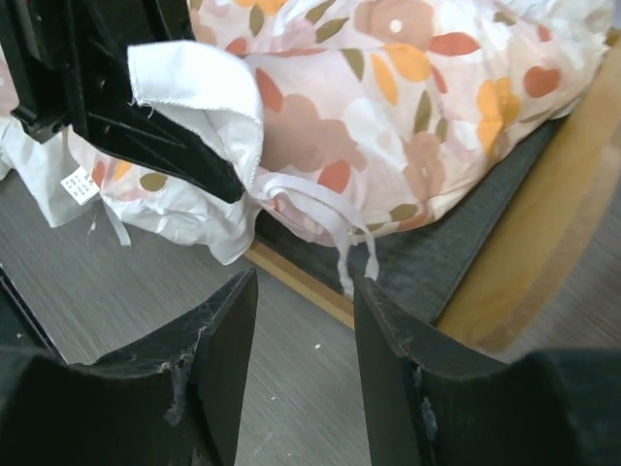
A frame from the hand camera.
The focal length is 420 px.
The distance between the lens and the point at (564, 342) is 39.1cm.
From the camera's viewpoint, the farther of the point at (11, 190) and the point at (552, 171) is the point at (11, 190).
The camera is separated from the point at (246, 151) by 16.9cm.
